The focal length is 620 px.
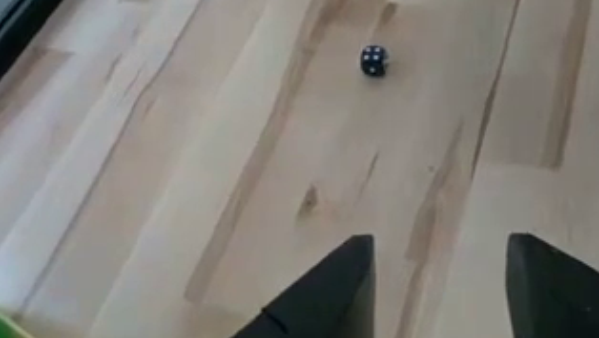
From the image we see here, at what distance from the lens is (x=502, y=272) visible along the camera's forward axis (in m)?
0.285

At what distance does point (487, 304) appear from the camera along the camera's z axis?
27.9 cm

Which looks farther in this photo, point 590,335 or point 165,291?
point 165,291

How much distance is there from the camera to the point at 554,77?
1.096ft

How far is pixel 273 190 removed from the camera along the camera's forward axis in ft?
1.159

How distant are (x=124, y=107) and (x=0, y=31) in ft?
0.466

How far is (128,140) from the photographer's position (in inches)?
16.15

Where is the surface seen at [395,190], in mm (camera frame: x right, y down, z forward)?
(52, 11, 328)

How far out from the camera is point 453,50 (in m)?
0.368

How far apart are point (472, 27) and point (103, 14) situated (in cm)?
28.5

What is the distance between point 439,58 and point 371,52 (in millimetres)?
42

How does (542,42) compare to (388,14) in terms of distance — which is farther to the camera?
(388,14)

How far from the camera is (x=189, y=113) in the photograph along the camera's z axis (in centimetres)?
40.7

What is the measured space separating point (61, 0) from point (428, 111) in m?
0.330

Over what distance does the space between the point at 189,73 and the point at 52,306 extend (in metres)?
0.166

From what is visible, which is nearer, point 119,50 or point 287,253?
point 287,253

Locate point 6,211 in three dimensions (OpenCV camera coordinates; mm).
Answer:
(-178, 25, 408)

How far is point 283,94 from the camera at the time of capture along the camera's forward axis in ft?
1.284

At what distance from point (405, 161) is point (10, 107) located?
0.292m

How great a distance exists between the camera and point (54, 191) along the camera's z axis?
0.405m

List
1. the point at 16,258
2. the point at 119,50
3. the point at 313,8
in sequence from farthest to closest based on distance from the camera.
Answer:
the point at 119,50
the point at 313,8
the point at 16,258

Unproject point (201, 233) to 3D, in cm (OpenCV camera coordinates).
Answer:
(-5.2, 3.5, 35.3)

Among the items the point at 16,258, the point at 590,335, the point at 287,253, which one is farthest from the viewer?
the point at 16,258
